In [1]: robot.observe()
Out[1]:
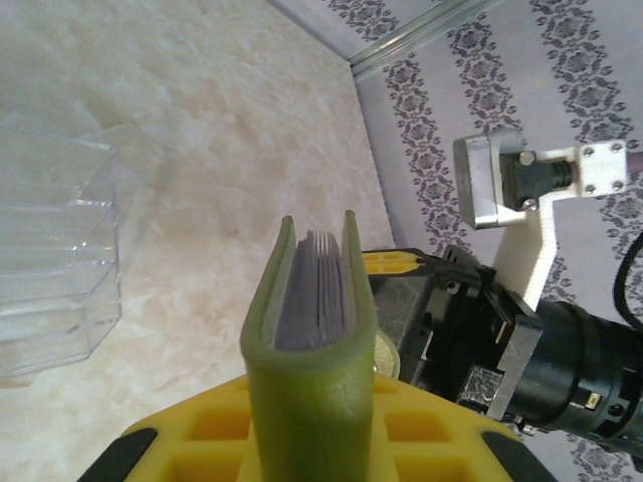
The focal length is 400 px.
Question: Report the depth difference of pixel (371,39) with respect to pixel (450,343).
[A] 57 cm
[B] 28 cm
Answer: A

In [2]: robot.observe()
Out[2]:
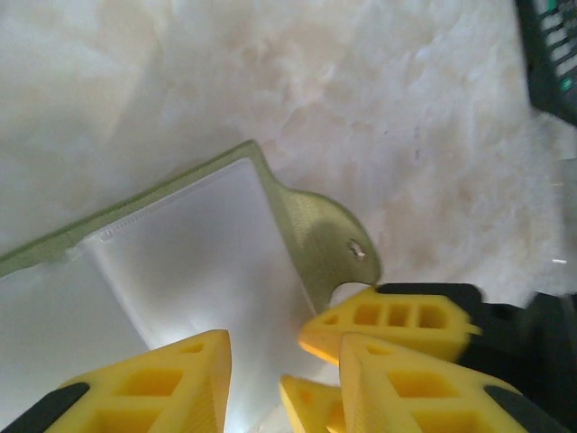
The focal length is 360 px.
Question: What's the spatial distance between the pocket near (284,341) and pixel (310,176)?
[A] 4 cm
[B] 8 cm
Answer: B

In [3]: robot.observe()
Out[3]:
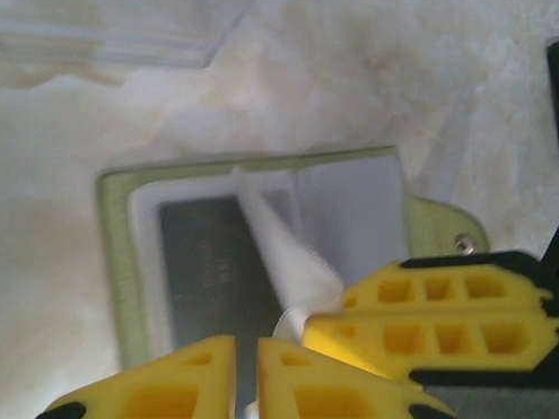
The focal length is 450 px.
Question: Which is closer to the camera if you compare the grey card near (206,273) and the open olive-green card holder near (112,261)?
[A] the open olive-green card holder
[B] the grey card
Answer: A

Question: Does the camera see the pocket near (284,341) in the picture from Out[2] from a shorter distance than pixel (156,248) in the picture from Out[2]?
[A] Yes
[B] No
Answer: B

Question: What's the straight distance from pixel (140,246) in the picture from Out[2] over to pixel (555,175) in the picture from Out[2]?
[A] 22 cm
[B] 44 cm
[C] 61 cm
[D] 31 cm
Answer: B

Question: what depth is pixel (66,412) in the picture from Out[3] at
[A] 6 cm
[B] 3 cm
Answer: A

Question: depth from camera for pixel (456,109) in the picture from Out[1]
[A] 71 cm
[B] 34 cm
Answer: A

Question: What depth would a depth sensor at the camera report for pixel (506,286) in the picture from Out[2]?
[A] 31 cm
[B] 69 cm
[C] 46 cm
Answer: A

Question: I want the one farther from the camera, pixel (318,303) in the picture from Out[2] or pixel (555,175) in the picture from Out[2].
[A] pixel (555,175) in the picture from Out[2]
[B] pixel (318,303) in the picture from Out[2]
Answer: A

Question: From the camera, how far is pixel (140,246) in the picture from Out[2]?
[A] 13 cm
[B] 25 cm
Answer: A

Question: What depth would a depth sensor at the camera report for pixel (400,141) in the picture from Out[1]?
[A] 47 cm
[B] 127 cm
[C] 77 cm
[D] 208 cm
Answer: C

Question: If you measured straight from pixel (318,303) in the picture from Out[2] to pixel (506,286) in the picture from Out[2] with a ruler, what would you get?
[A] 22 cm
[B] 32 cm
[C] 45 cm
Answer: A

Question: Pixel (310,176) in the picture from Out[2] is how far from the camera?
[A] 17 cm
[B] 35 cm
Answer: A

